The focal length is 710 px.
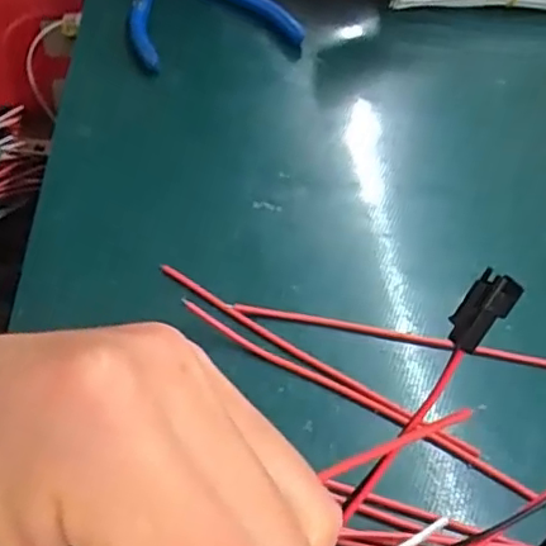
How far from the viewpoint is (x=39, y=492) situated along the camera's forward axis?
10.1 centimetres

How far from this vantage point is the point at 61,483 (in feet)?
0.33

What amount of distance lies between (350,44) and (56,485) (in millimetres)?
393

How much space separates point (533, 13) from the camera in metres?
0.47

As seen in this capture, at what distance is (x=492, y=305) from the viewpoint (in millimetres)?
149

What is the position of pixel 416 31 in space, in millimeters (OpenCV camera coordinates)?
(91, -151, 462)

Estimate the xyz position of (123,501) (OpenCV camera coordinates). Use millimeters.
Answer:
(-22, 33, 100)

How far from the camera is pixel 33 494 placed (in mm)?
102

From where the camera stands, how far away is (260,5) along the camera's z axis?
0.45 metres

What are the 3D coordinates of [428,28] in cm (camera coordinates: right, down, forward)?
(9.9, -15.4, 46.5)

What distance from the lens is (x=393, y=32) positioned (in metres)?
0.45

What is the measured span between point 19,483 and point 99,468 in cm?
1.2

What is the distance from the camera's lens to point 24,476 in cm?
10.2

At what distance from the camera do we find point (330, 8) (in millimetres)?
478
